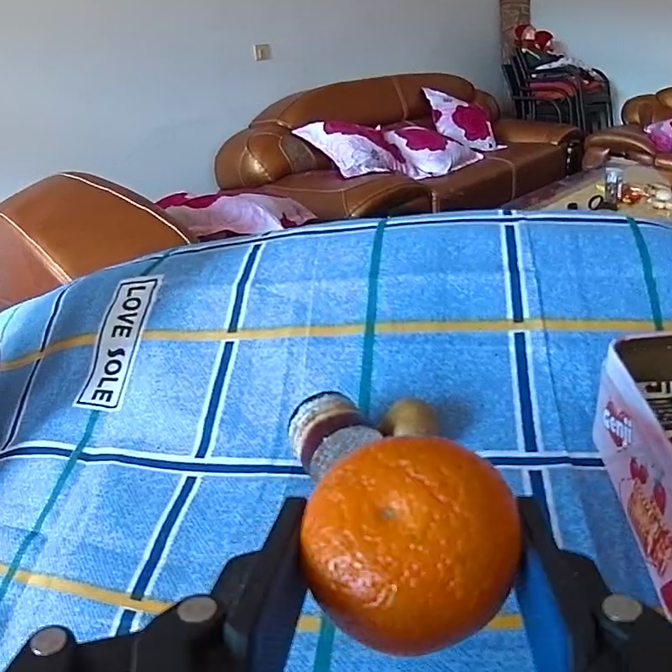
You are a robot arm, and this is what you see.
To fit around the dimpled orange, the fingers should spread 4.3 centimetres.
Along the camera's viewing axis, the dimpled orange is 8.9 centimetres out.
